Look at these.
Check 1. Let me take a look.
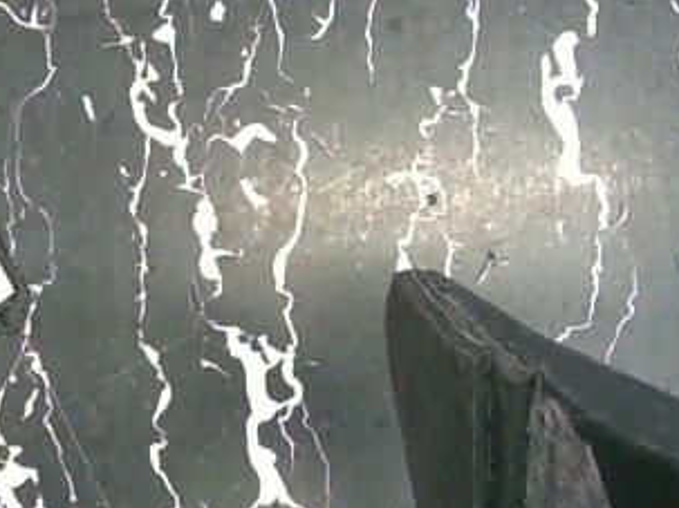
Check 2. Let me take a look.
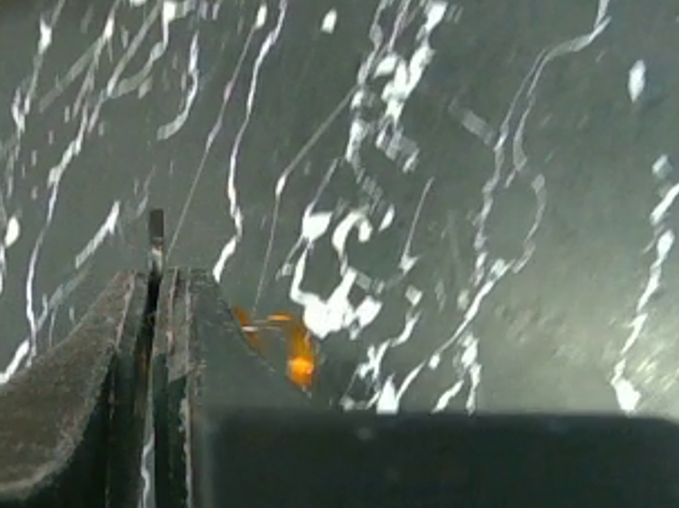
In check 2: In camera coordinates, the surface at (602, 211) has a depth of 0.27 m.
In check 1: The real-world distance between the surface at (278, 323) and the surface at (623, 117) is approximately 0.14 m.
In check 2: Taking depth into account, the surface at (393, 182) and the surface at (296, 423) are 0.26 m apart.
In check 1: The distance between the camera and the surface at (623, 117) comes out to 0.31 m.
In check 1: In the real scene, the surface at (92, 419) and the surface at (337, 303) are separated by 0.10 m, point to point.
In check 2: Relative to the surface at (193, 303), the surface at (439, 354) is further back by 0.16 m.
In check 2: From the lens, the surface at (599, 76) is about 0.28 m away.
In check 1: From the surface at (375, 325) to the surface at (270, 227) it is 0.05 m.
